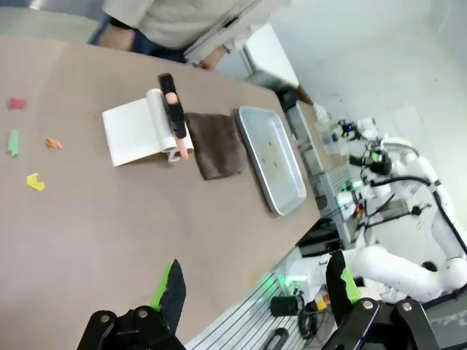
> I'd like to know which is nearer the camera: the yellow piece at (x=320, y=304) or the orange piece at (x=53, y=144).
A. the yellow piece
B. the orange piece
B
